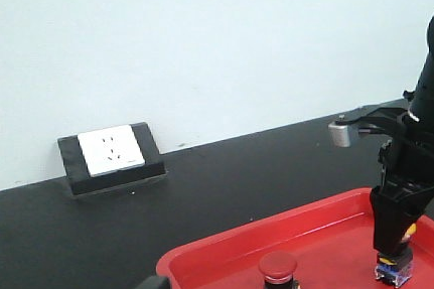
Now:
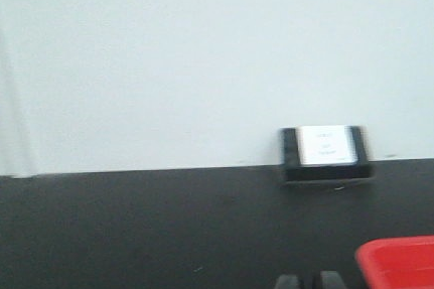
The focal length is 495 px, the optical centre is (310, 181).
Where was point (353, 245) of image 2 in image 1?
[153, 256]
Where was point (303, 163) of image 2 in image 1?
[90, 173]
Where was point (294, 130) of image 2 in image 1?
[75, 138]
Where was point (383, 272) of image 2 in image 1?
[183, 276]
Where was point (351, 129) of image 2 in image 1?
[136, 127]
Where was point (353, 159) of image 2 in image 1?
[143, 159]
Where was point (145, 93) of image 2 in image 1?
out of view
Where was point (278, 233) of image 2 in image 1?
[74, 258]
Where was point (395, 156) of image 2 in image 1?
[185, 145]
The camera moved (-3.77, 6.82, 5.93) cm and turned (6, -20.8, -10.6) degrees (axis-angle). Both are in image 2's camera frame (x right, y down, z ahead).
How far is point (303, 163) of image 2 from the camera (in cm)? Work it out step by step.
Same point in image 1: (90, 173)
Lens distortion: small
Without the rotation = (90, 173) rotated by (-6, 20.8, 10.6) degrees = (282, 203)
Disparity in y = 203 - 163 = 40 px
Pixels from centre = 203 - 181 = 22 px
Depth = (focal length * move down - pixels from centre * move ahead) / disparity = (495 * 6.82 - 22 * 5.93) / 40 = (3375.9 - 130.46) / 40 = 3245.44 / 40 = 81.1 cm
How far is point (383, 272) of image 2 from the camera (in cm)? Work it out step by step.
Same point in image 1: (183, 276)
Lens distortion: small
Without the rotation = (183, 276) rotated by (-6, 20.8, 10.6) degrees = (344, 319)
Disparity in y = 319 - 272 = 47 px
Pixels from centre = 319 - 181 = 138 px
Depth = (focal length * move down - pixels from centre * move ahead) / disparity = (495 * 6.82 - 138 * 5.93) / 47 = (3375.9 - 818.34) / 47 = 2557.56 / 47 = 54.4 cm
